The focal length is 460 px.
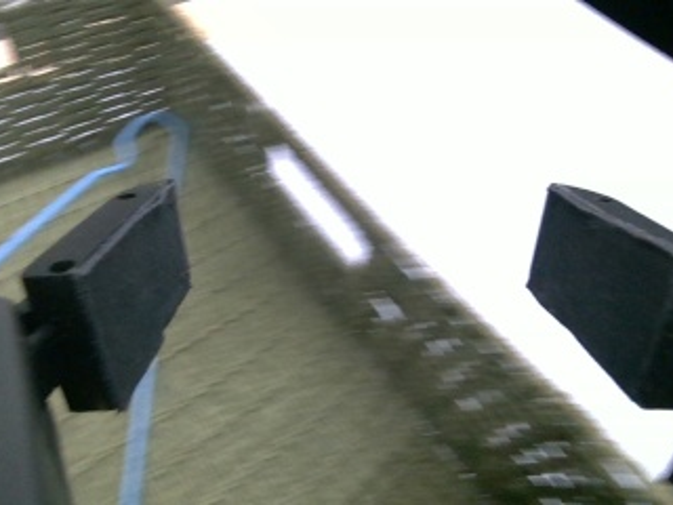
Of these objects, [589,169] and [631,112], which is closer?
[589,169]

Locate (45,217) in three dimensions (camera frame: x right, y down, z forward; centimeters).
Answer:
(-19.1, -2.3, 29.7)

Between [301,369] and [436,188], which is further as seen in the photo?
[436,188]

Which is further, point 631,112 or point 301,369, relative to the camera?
point 631,112

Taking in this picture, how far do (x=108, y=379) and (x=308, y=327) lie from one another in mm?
216

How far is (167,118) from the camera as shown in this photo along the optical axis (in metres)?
0.361

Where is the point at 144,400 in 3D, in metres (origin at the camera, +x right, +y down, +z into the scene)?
(-0.104, 0.080, 0.246)

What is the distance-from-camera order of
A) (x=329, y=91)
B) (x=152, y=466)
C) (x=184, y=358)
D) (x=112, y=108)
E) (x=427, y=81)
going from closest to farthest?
(x=152, y=466) < (x=184, y=358) < (x=112, y=108) < (x=329, y=91) < (x=427, y=81)

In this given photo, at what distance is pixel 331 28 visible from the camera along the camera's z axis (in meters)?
0.491

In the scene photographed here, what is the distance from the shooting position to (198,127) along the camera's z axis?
0.337 metres

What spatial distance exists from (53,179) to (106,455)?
0.632 ft

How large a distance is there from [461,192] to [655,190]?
20.8 cm

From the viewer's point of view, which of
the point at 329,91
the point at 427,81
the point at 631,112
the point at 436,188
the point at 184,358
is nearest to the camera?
the point at 184,358

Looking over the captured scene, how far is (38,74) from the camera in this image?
0.949 ft

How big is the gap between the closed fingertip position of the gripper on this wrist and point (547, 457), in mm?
147

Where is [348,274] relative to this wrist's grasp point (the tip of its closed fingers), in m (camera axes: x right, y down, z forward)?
(0.002, 0.017, 0.154)

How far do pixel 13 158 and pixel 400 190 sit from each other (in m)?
0.282

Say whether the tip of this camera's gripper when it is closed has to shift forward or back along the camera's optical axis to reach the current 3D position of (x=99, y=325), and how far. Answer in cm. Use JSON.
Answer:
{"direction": "back", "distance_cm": 3.7}

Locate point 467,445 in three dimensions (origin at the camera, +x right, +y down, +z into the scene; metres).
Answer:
(0.070, 0.102, 0.241)

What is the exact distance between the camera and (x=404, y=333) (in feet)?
0.788

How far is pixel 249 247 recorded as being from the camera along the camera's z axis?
12.30 inches

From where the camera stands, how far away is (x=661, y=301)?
0.073 metres

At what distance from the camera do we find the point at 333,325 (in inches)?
11.48

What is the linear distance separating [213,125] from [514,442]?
0.262 metres

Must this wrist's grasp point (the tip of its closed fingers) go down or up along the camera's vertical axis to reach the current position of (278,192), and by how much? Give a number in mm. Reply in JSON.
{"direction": "up", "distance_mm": 34}

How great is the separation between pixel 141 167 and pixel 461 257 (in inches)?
9.71

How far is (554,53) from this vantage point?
1.800 ft
